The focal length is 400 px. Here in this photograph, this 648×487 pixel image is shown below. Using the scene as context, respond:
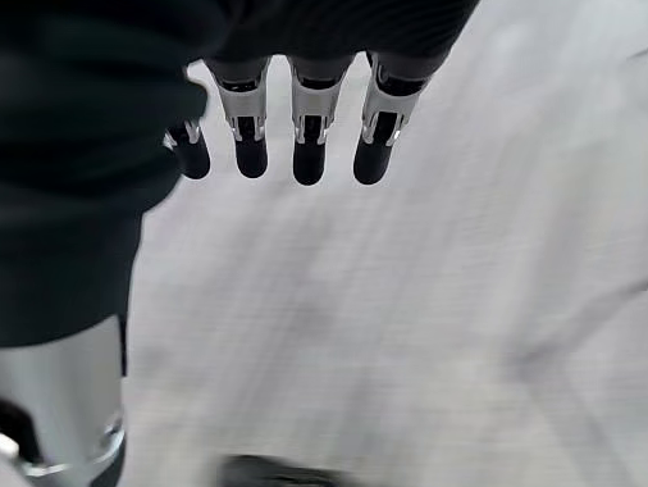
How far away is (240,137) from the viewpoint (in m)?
0.17

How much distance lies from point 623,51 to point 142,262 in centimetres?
91.3

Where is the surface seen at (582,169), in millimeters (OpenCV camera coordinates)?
(408, -115, 706)

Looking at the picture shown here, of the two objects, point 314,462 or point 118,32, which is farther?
point 314,462

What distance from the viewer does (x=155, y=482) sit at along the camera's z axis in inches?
20.53

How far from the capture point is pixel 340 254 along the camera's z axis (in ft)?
2.10

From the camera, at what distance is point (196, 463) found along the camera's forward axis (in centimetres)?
52.9

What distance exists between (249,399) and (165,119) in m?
0.56

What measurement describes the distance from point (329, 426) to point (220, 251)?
0.31 meters

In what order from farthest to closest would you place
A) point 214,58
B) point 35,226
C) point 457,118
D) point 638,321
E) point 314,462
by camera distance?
1. point 457,118
2. point 638,321
3. point 314,462
4. point 214,58
5. point 35,226

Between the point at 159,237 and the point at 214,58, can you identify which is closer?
the point at 214,58

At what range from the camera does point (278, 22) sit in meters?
0.08

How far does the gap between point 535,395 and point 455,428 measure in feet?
0.39

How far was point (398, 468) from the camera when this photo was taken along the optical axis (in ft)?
1.77

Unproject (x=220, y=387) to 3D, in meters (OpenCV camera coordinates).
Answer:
(-0.150, 0.210, 0.561)

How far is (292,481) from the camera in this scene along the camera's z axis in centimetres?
52.3

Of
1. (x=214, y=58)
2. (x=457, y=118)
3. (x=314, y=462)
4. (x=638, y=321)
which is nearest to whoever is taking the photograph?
(x=214, y=58)

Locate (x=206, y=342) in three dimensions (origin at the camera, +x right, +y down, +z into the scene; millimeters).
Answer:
(-177, 150, 583)

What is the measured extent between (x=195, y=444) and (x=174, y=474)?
0.05 meters

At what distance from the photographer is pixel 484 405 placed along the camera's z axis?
56.6cm

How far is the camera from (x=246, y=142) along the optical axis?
0.578ft

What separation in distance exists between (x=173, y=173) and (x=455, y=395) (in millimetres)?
589

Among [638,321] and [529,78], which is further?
[529,78]
